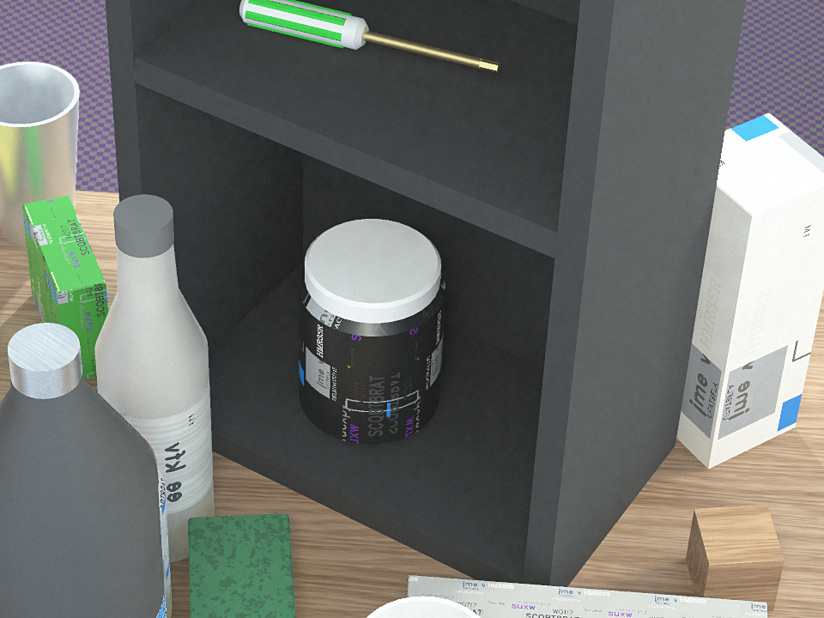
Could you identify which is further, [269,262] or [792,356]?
[269,262]

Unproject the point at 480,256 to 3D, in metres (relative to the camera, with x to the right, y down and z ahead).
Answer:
(0.041, -0.032, 1.346)

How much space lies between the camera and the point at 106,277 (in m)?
1.445

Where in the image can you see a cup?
(35, 146)

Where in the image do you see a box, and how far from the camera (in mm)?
[65,274], 1333 mm

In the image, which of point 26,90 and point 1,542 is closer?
point 1,542

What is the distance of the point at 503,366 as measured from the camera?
137.2 cm

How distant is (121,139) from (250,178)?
5.33 inches

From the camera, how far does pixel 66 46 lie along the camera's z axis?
9.732 feet

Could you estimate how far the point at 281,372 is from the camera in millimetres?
1361

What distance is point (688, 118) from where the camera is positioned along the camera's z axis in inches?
44.39

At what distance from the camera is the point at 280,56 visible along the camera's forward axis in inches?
46.20

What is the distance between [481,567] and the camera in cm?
125.5

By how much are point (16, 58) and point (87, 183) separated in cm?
28.2

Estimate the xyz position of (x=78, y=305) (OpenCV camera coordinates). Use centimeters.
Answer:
(-19.8, -0.2, 133.2)

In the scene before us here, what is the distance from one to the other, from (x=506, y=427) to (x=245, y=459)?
15.5cm

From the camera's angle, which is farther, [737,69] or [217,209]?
[737,69]

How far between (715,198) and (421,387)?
8.04 inches

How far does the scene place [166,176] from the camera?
4.085 ft
